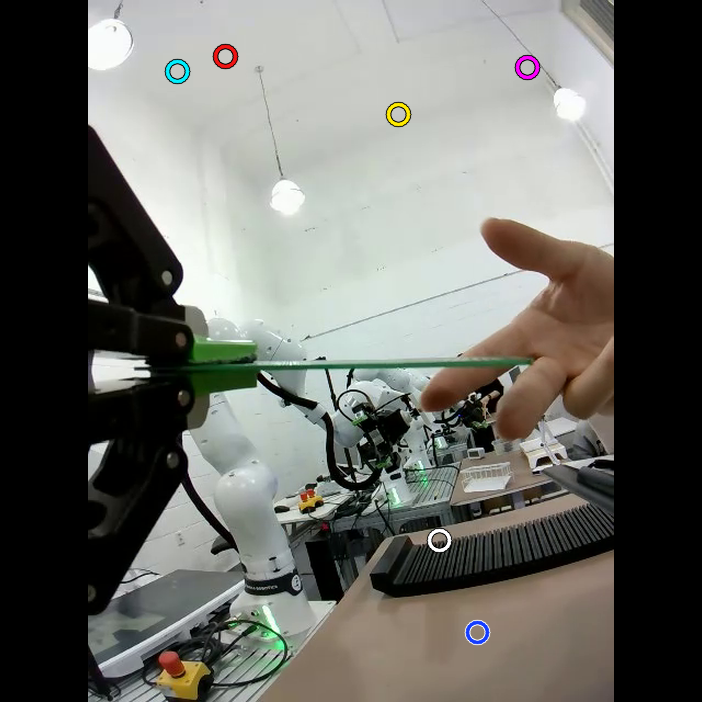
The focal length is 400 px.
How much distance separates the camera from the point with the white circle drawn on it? Approximately 0.74 m
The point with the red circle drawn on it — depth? Approximately 3.53 m
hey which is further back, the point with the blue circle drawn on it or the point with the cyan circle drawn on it The point with the cyan circle drawn on it
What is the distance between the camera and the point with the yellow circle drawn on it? Approximately 4.92 m
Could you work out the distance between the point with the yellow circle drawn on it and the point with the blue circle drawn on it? Approximately 5.95 m
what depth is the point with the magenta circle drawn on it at Approximately 3.96 m
